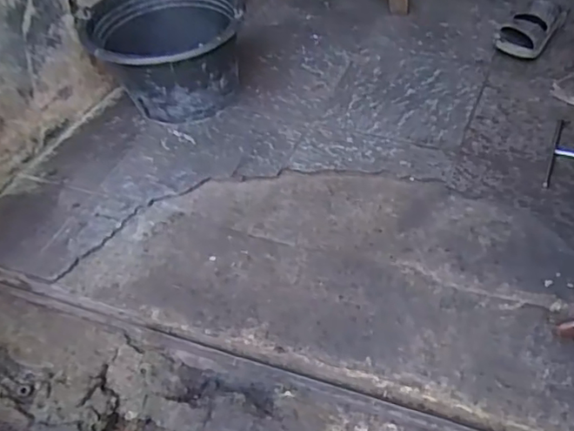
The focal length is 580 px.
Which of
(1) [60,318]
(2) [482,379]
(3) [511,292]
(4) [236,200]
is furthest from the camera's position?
(4) [236,200]

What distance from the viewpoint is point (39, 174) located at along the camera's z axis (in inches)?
46.12

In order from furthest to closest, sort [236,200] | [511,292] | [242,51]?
1. [242,51]
2. [236,200]
3. [511,292]

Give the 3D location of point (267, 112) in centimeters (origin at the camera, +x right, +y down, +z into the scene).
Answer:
(-3.1, -20.3, 119.8)

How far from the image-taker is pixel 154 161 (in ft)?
3.763

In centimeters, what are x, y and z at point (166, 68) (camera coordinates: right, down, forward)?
(-20.0, -25.2, 107.5)

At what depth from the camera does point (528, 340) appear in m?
0.784

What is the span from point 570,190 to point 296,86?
60.3cm

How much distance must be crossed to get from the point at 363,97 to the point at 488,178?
1.117 feet

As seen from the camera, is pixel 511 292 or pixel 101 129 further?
pixel 101 129

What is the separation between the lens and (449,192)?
3.245ft

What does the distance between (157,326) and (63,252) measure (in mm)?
234

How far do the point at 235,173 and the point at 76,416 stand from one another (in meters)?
0.473

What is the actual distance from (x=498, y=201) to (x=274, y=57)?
634mm

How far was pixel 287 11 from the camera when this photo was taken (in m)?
1.474

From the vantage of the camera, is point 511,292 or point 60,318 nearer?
point 511,292

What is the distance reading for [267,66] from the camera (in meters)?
1.314

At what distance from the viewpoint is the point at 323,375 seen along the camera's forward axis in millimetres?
813

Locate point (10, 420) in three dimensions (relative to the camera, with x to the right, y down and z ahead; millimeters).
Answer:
(-383, 292, 872)

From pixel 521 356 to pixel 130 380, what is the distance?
0.561 meters

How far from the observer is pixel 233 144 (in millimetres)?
1145

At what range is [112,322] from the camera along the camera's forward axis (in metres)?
0.935
